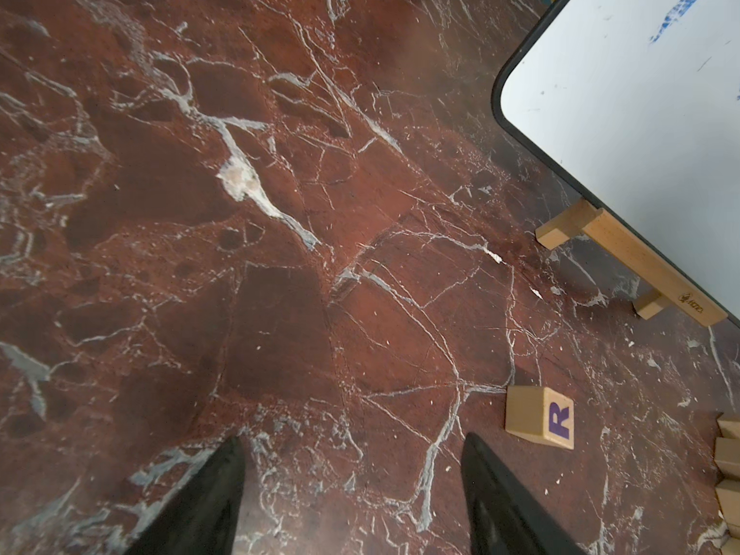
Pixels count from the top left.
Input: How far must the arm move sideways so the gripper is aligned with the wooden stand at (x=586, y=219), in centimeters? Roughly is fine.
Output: right by 18 cm
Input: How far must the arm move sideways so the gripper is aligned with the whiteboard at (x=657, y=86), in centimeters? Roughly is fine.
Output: right by 19 cm
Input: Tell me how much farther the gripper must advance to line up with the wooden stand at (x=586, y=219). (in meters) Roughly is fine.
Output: 0.17 m
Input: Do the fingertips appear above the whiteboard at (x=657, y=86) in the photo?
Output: no
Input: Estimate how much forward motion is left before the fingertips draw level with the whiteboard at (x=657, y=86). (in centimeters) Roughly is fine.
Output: 17 cm
